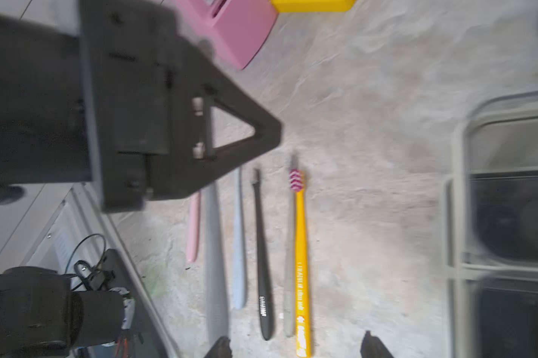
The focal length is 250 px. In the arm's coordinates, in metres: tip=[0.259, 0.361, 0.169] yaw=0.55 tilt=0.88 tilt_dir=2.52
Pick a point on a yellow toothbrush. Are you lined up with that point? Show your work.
Yellow toothbrush: at (301, 260)
Going straight down, the gripper lands at: (372, 317)
Error right in the picture ≈ -0.067 m
Error up in the picture ≈ 0.049 m
Picture right, in the arm's axes = (cos(yaw), sin(yaw)) = (cos(0.55), sin(0.55)) = (0.853, 0.523)
Picture up, in the arm's axes = (-sin(yaw), cos(yaw)) = (-0.523, 0.853)
Move = error right * picture right + error up * picture up = -0.067 * (0.853, 0.523) + 0.049 * (-0.523, 0.853) = (-0.083, 0.007) m
New position = tip + move = (0.259, 0.361) + (-0.083, 0.007) = (0.176, 0.368) m
Length of the move = sqrt((-0.083)^2 + 0.007^2) = 0.083 m
Lined up (within 0.02 m)? 0.083 >= 0.02, so no
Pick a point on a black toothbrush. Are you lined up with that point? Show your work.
Black toothbrush: at (262, 260)
Going straight down, the gripper lands at: (372, 317)
Error right in the picture ≈ -0.116 m
Error up in the picture ≈ 0.051 m
Picture right, in the arm's axes = (cos(yaw), sin(yaw)) = (cos(0.55), sin(0.55)) = (0.853, 0.523)
Picture up, in the arm's axes = (-sin(yaw), cos(yaw)) = (-0.523, 0.853)
Move = error right * picture right + error up * picture up = -0.116 * (0.853, 0.523) + 0.051 * (-0.523, 0.853) = (-0.126, -0.017) m
New position = tip + move = (0.259, 0.361) + (-0.126, -0.017) = (0.133, 0.344) m
Length of the move = sqrt((-0.126)^2 + (-0.017)^2) = 0.127 m
Lined up (within 0.02 m)? 0.127 >= 0.02, so no
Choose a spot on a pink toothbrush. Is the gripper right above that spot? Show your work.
Pink toothbrush: at (194, 229)
Going straight down, the gripper lands at: (372, 317)
Error right in the picture ≈ -0.227 m
Error up in the picture ≈ 0.095 m
Picture right, in the arm's axes = (cos(yaw), sin(yaw)) = (cos(0.55), sin(0.55)) = (0.853, 0.523)
Picture up, in the arm's axes = (-sin(yaw), cos(yaw)) = (-0.523, 0.853)
Move = error right * picture right + error up * picture up = -0.227 * (0.853, 0.523) + 0.095 * (-0.523, 0.853) = (-0.243, -0.038) m
New position = tip + move = (0.259, 0.361) + (-0.243, -0.038) = (0.016, 0.323) m
Length of the move = sqrt((-0.243)^2 + (-0.038)^2) = 0.246 m
Lined up (within 0.02 m)? 0.246 >= 0.02, so no
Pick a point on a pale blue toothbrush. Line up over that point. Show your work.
Pale blue toothbrush: at (238, 245)
Going straight down, the gripper lands at: (372, 317)
Error right in the picture ≈ -0.153 m
Error up in the picture ≈ 0.070 m
Picture right, in the arm's axes = (cos(yaw), sin(yaw)) = (cos(0.55), sin(0.55)) = (0.853, 0.523)
Picture up, in the arm's axes = (-sin(yaw), cos(yaw)) = (-0.523, 0.853)
Move = error right * picture right + error up * picture up = -0.153 * (0.853, 0.523) + 0.070 * (-0.523, 0.853) = (-0.167, -0.020) m
New position = tip + move = (0.259, 0.361) + (-0.167, -0.020) = (0.092, 0.341) m
Length of the move = sqrt((-0.167)^2 + (-0.020)^2) = 0.168 m
Already lined up (within 0.02 m)? 0.168 >= 0.02, so no
